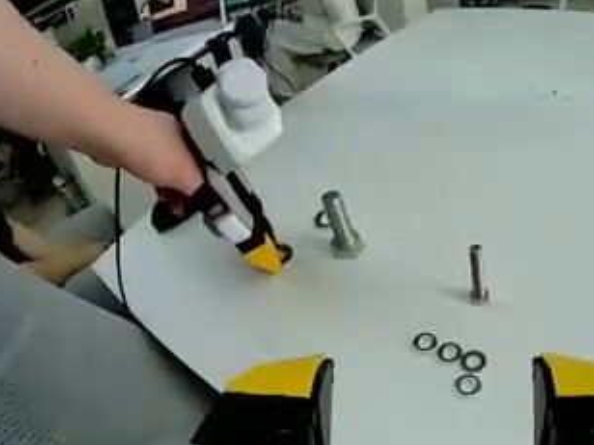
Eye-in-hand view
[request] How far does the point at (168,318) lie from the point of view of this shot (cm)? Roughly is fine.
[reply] About 42 centimeters
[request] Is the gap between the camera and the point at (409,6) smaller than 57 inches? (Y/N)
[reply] N
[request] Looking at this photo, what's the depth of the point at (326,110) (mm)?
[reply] About 699 millimeters
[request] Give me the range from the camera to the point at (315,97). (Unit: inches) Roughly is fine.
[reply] About 30 inches
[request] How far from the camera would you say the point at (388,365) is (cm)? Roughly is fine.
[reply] About 30 centimeters
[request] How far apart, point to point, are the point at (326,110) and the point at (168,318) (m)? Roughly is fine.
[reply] About 0.45 meters
